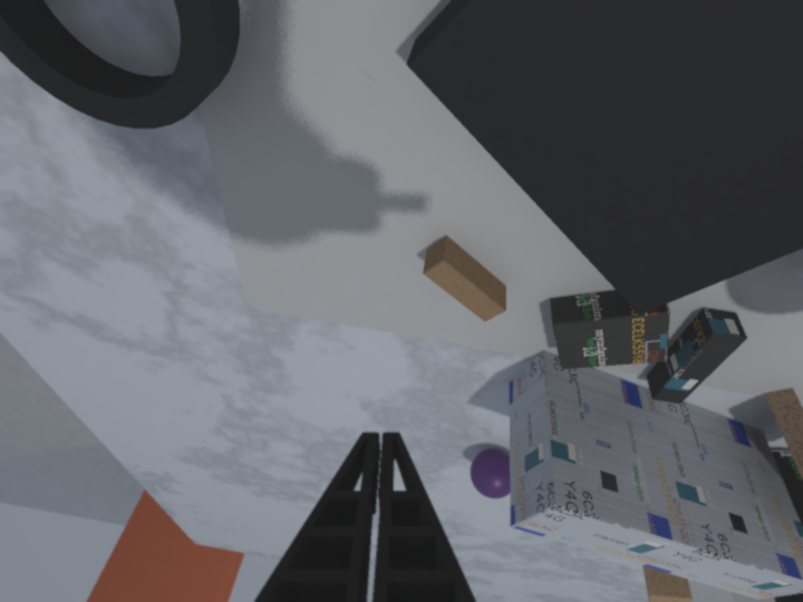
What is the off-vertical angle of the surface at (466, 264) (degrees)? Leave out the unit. 0
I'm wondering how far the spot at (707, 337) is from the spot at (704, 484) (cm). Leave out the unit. 10.4
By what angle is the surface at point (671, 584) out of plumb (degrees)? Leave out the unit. 0
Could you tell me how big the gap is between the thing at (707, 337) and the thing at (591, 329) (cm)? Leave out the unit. 1.2
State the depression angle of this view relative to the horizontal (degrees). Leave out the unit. 42
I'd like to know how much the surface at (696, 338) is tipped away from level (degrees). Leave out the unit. 90
